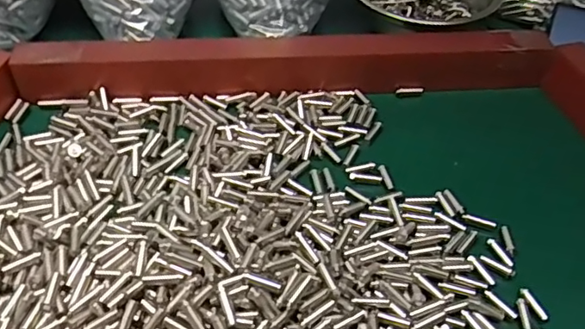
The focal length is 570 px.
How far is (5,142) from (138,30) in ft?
0.419

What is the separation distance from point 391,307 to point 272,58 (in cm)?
20.8

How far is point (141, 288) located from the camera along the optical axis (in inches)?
11.53

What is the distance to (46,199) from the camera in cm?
34.9

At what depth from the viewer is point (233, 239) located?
1.028 ft

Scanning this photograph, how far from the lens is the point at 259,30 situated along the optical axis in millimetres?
455

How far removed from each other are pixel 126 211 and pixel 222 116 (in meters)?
0.105

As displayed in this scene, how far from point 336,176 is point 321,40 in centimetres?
12.0

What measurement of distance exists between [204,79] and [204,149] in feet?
0.225

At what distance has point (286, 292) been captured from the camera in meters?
0.298

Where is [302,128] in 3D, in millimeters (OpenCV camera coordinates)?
(7, -25, 398)

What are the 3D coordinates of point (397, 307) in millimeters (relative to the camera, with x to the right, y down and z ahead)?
(56, 76, 303)

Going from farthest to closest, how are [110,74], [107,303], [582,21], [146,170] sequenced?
[582,21] > [110,74] > [146,170] > [107,303]

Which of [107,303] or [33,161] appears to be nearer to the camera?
[107,303]

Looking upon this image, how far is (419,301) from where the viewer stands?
1.008 ft

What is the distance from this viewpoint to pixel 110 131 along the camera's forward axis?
399 mm

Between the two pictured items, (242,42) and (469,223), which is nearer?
(469,223)

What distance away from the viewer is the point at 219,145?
15.24 inches

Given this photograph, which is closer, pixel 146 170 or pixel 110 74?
pixel 146 170

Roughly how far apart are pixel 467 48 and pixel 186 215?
245 millimetres

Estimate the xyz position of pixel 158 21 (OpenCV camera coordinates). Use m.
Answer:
(-0.104, -0.111, 0.442)

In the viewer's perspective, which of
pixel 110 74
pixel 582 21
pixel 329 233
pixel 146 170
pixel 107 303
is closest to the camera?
pixel 107 303

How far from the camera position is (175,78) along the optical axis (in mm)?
426
